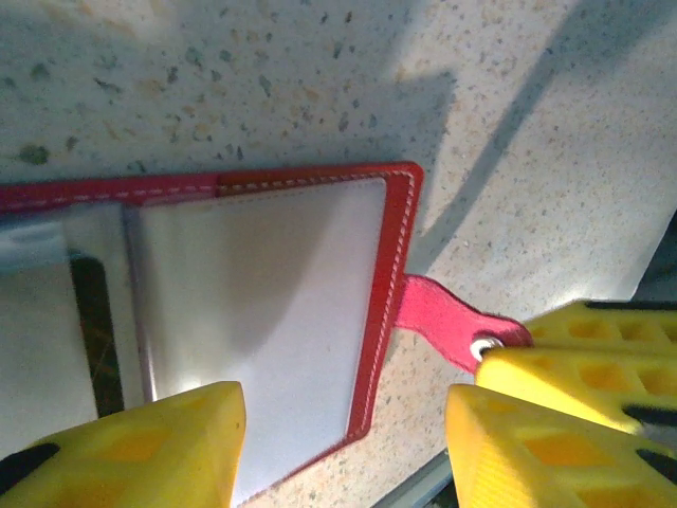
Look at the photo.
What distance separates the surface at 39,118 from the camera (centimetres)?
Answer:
6.2 centimetres
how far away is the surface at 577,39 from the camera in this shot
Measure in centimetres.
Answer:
15.6 centimetres
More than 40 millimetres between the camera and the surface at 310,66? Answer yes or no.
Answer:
yes
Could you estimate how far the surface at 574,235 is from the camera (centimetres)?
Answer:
25.1 centimetres
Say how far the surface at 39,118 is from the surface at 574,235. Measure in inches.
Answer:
10.6 inches
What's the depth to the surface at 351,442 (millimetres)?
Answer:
154 millimetres
